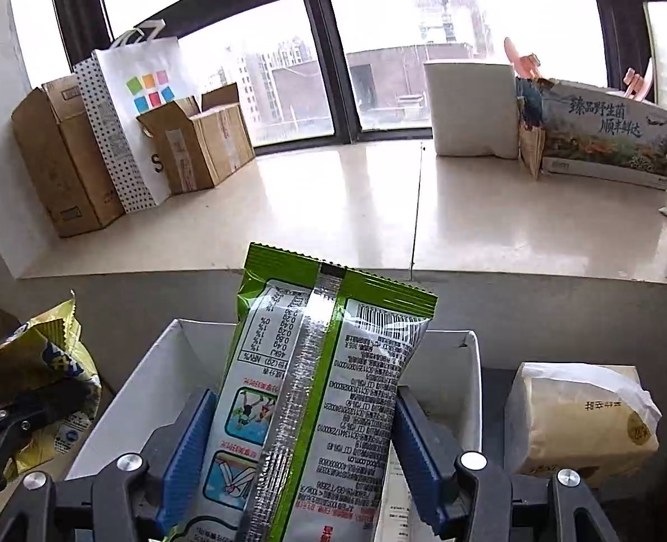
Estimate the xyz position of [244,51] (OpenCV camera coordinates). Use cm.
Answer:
(-21.2, -58.1, 74.7)

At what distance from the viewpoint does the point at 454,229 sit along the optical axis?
36.8cm

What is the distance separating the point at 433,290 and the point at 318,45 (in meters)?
0.667

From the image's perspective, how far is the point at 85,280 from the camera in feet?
1.567

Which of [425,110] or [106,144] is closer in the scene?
[106,144]

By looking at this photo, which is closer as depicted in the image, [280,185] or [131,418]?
[131,418]

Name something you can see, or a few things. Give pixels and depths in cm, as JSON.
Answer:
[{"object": "blue-grey cloth", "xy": [493, 383], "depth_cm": 33.6}, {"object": "green pack", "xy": [305, 422], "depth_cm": 9.6}, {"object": "tissue pack", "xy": [582, 417], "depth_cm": 19.6}]

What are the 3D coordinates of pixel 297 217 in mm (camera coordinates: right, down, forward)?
(-49, -73, 465)

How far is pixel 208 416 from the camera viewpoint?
0.321 feet

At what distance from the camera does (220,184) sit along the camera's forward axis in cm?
69.9

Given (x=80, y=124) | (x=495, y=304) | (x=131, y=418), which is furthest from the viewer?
(x=80, y=124)

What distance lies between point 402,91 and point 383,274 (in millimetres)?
608

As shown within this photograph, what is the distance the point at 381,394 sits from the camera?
104 millimetres

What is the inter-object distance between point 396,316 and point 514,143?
567 mm

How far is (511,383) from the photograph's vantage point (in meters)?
0.330

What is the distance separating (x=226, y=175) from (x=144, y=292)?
0.383 m

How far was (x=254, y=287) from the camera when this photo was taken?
13.2 cm

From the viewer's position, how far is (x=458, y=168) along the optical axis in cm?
53.8
